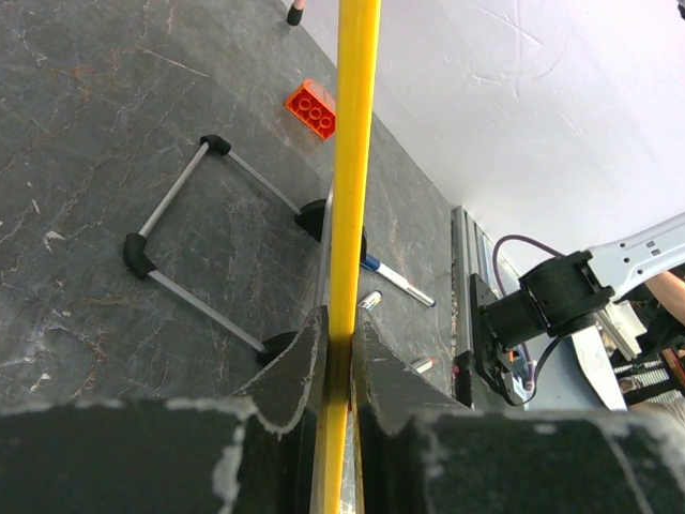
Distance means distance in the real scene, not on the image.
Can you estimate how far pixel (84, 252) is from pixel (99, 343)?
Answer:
~0.050 meters
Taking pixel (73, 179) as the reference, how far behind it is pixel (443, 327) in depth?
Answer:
~0.268 meters
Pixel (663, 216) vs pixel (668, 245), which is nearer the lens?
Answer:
pixel (668, 245)
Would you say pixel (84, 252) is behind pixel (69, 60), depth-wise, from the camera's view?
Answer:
no
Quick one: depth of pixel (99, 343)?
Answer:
~0.218 meters
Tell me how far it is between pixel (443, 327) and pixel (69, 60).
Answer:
~0.420 meters
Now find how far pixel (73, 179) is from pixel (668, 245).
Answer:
~0.556 meters
